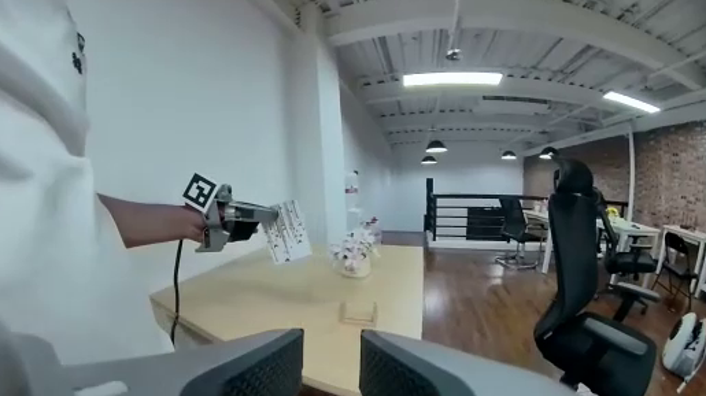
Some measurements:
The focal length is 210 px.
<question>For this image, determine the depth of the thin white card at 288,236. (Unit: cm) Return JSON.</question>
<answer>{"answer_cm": 42.8}</answer>
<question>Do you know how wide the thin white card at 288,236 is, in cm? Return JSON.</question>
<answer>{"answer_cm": 8.4}</answer>
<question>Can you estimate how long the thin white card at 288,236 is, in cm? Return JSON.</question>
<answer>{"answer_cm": 12.3}</answer>
